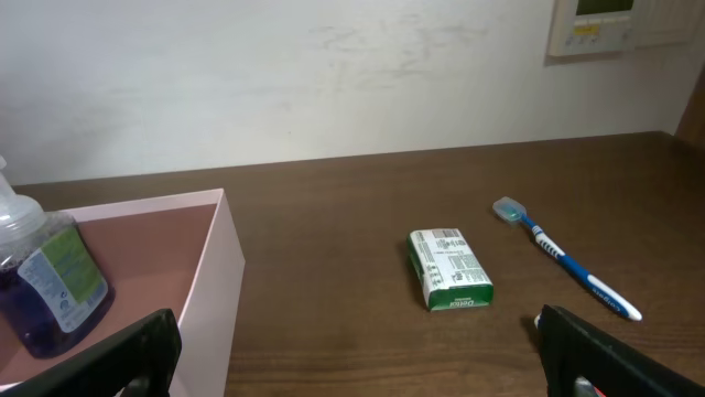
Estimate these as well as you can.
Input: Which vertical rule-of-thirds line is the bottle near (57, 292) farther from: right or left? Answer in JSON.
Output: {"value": "right"}
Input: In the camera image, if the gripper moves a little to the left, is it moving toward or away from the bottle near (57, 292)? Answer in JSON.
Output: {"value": "toward"}
